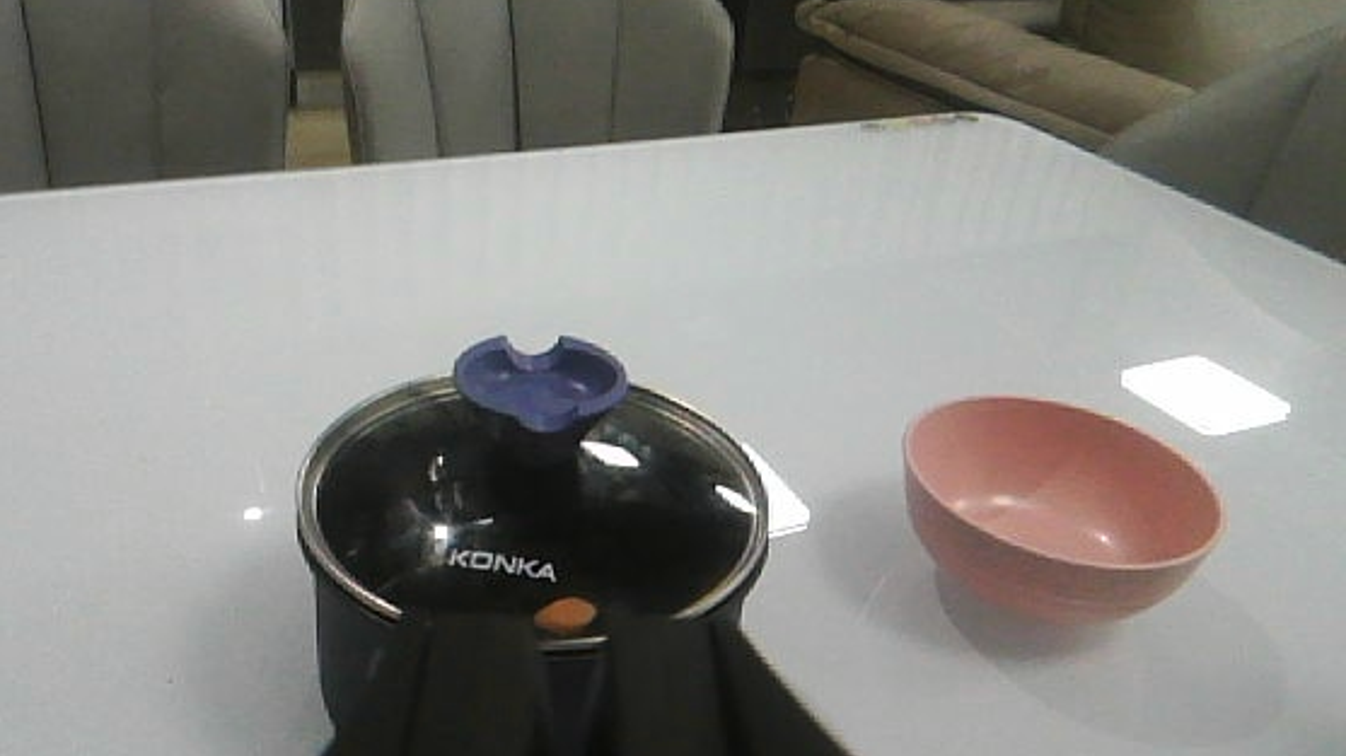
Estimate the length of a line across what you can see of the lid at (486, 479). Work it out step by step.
Physical span ≈ 17.1 cm
Edge pixels: (312, 452), (765, 523)
Span in the image = √((765 - 312)² + (523 - 452)²) = 459 px
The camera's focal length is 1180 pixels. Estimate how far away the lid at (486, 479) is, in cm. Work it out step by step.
Distance = focal length · physical span / span in the image = 1180 · 17.1 / 459 = 44.0 cm
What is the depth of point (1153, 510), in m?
0.546
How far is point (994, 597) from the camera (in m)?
0.502
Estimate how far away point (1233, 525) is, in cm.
60.9
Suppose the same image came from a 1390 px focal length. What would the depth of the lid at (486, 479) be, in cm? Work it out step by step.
Distance = focal length · physical span / span in the image = 1390 · 17.1 / 459 = 51.8 cm
